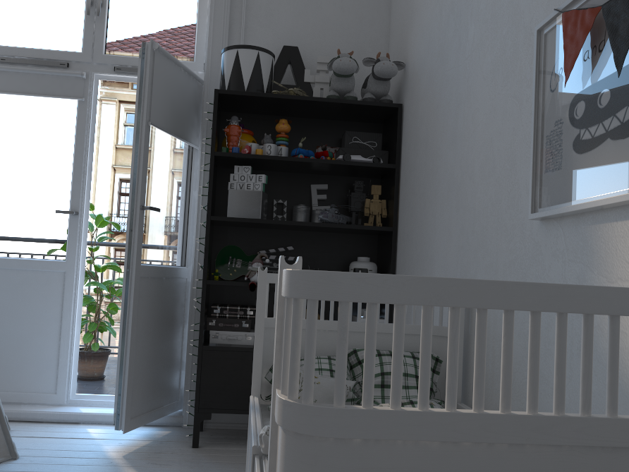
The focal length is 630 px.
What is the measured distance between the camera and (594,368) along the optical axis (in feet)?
4.24

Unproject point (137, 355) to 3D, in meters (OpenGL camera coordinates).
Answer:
(-0.82, -0.55, -2.88)

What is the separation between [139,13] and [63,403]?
217 centimetres

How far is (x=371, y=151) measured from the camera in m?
3.19

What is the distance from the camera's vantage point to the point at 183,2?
3.51m

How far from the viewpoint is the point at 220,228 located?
3260mm

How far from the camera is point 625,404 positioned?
3.88ft

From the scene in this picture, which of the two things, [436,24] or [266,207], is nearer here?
[436,24]

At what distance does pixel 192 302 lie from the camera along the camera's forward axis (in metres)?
3.25

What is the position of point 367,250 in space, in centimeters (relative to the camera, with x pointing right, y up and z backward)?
(28, -8, -334)

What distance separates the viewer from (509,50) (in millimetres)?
1827

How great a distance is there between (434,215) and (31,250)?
2186 mm

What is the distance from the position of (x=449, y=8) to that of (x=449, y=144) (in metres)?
0.55

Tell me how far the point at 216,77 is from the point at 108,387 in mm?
2108

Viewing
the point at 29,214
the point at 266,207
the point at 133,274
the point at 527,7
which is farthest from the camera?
the point at 29,214

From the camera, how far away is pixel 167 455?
8.89 ft

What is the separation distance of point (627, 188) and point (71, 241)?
9.46ft

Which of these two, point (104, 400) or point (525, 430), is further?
point (104, 400)

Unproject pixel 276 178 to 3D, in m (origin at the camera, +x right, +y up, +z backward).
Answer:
(-0.20, 0.30, -3.31)

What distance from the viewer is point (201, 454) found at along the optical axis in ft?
9.07

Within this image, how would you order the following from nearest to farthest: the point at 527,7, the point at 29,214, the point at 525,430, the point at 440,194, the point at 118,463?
the point at 525,430
the point at 527,7
the point at 440,194
the point at 118,463
the point at 29,214

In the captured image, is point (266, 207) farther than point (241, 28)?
No

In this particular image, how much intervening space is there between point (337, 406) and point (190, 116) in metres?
2.84
